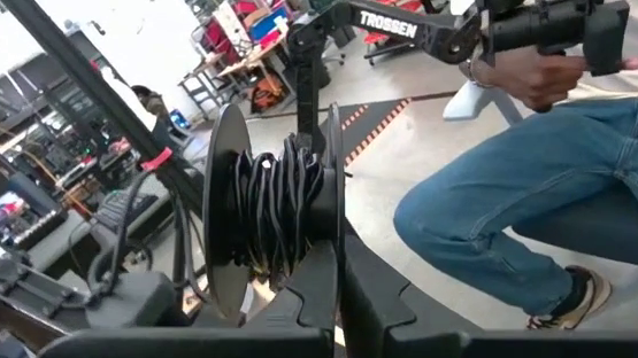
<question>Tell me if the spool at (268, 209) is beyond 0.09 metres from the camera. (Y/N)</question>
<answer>Y.</answer>
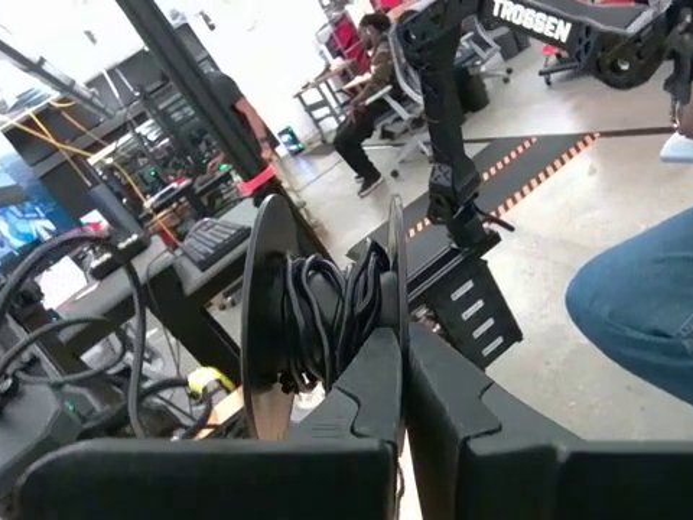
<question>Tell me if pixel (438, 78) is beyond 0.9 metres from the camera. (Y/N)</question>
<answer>N.</answer>
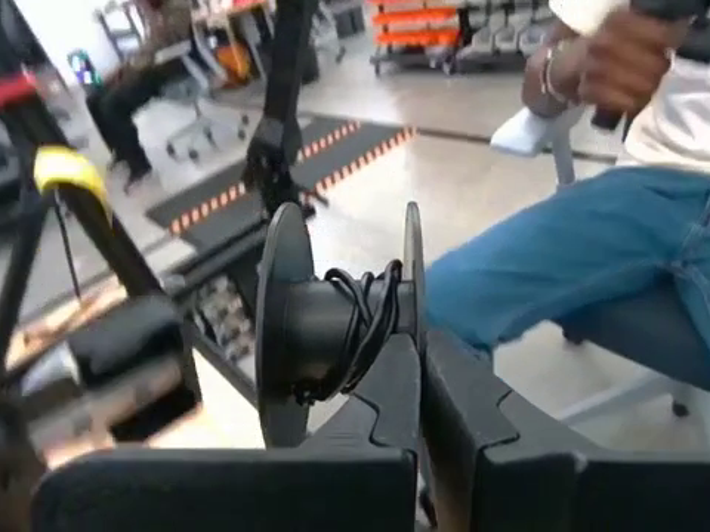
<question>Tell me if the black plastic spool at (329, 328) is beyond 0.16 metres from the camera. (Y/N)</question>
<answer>N.</answer>
